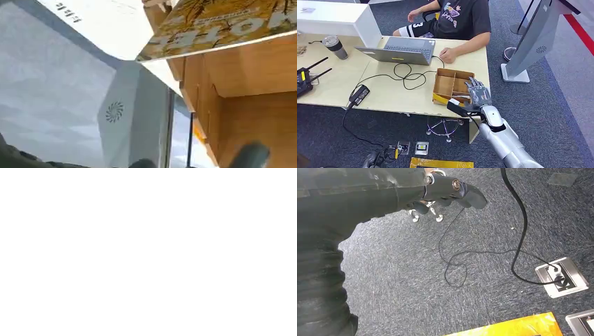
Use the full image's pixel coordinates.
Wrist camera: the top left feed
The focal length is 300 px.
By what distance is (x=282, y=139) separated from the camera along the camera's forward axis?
0.198 m

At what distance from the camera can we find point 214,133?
0.696 feet

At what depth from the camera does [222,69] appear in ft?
0.701

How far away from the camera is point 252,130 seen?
0.213m

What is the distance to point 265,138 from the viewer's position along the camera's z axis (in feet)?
0.674

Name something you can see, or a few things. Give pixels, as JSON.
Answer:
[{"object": "yellow printed hotel key card", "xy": [238, 13]}]
